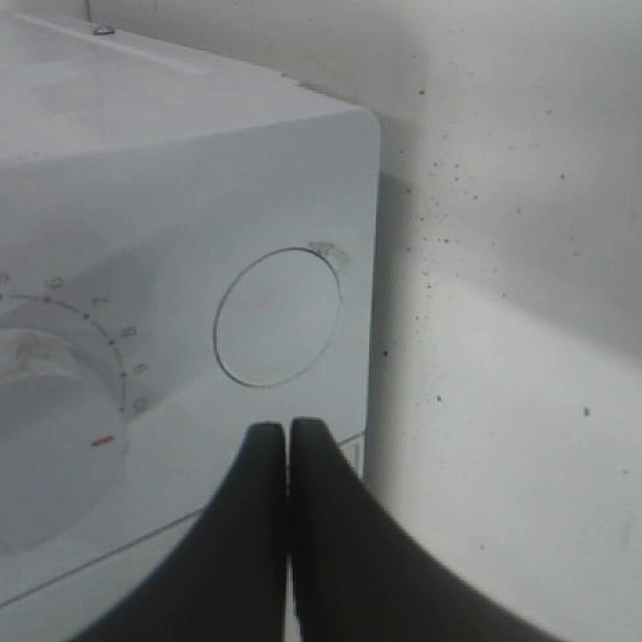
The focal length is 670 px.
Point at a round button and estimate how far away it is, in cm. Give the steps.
Pixel: (277, 317)
Opposite edges: (224, 372), (330, 265)
Size in pixels = √((330 - 224)² + (372 - 265)²) = 151 px
Physical size ≈ 3.3 cm
Depth = focal length · physical size / size in pixels = 670 · 3.3 / 151 = 14.6 cm
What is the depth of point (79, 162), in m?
0.115
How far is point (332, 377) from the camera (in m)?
0.162
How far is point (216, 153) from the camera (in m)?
0.127
